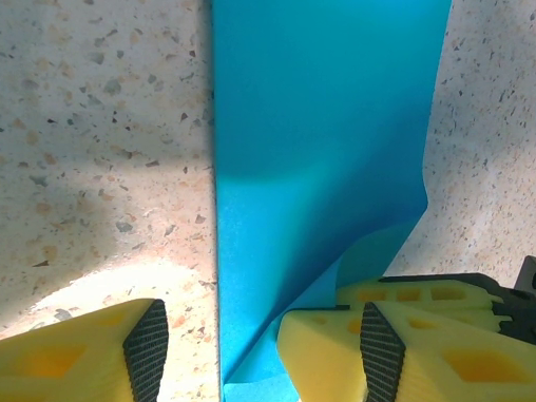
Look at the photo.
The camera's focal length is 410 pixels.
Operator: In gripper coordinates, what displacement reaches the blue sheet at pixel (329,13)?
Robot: 18mm to the right / 59mm up / 59mm forward.
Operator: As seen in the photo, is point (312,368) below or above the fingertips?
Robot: Below.
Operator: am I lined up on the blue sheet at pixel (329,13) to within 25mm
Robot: Nope.
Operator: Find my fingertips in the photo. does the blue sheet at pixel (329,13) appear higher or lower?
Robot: Higher.
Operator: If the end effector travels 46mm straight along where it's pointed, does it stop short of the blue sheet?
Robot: Yep.
